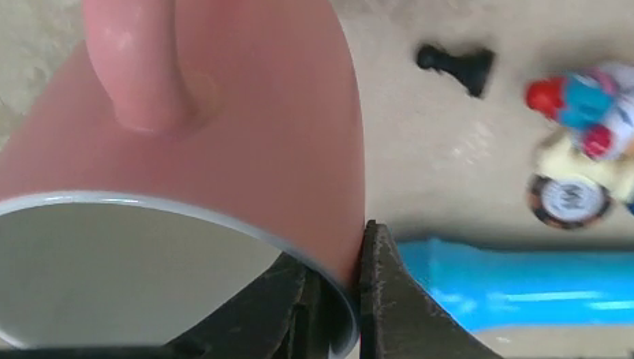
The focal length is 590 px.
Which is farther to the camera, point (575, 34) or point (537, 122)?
point (537, 122)

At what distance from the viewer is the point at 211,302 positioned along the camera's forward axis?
0.525ft

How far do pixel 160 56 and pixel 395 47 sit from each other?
0.174 metres

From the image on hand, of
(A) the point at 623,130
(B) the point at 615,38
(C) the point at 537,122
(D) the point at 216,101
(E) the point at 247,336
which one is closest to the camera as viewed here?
(E) the point at 247,336

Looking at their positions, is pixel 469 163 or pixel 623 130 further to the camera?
pixel 469 163

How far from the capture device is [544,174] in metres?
0.258

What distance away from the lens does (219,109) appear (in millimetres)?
105

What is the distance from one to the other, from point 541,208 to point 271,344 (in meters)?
0.231

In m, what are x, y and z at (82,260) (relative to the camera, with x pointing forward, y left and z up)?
(0.156, 0.058, -0.020)

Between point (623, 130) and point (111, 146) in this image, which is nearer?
point (111, 146)

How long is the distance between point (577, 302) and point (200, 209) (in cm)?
22.4

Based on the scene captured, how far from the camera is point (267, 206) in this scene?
102 mm

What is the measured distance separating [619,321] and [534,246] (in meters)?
0.052

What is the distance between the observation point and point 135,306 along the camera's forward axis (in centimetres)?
15.9

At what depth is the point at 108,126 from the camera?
0.098 m

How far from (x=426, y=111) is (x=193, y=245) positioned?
0.136 meters

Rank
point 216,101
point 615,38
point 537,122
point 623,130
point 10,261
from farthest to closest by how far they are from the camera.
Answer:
point 537,122, point 615,38, point 623,130, point 10,261, point 216,101

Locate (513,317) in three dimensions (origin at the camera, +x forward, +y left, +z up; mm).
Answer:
(271, -92, -64)

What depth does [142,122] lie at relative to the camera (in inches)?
3.79

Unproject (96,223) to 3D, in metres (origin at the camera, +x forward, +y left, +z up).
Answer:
(0.159, 0.056, -0.011)

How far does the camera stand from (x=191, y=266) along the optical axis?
0.165 m

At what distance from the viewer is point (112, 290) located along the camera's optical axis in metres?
0.158

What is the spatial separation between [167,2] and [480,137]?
0.203 metres
